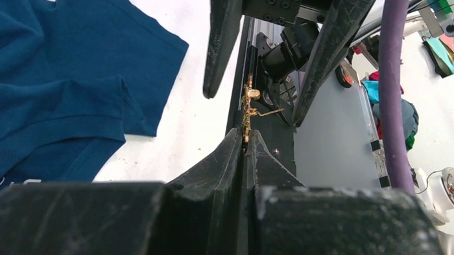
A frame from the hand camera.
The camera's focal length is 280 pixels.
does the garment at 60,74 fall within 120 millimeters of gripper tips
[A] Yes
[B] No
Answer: B
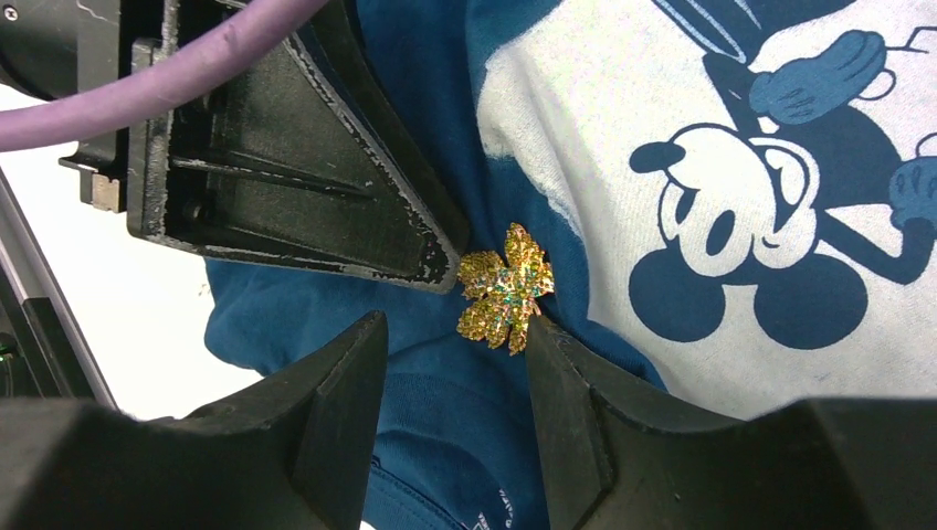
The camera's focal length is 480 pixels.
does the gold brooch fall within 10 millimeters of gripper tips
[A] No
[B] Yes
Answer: A
